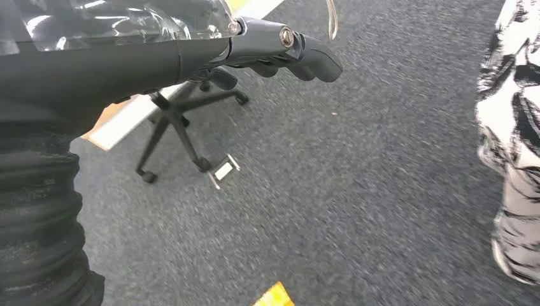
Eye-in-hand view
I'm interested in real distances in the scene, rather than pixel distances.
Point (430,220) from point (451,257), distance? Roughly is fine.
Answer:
7 cm
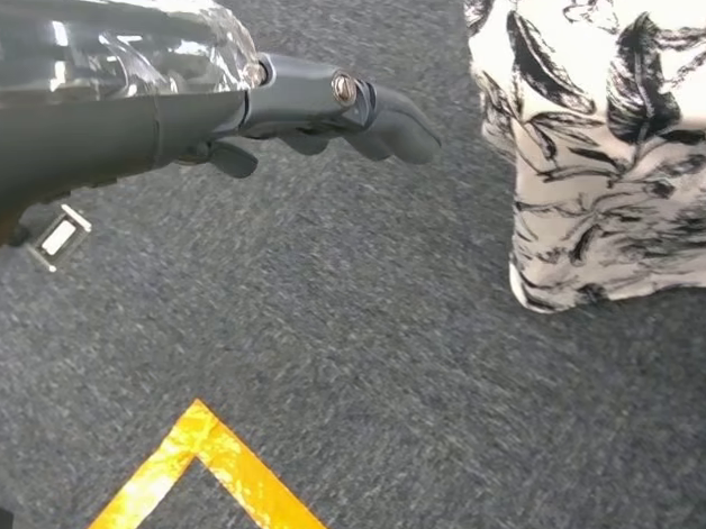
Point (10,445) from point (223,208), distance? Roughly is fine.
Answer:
47 cm
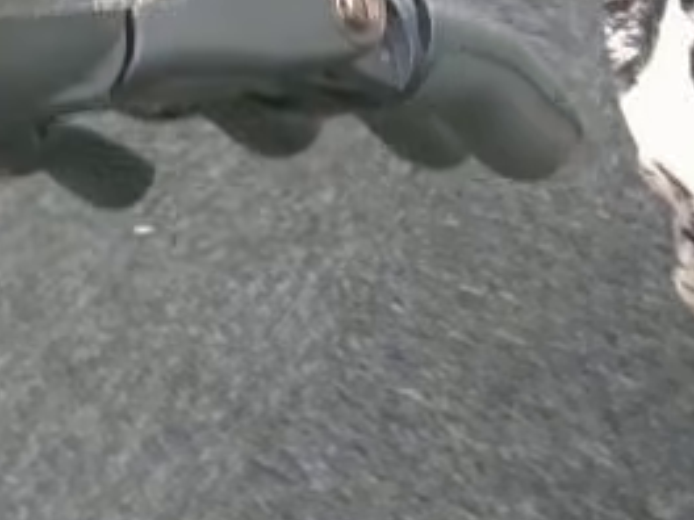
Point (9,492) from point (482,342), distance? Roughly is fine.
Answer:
32 cm
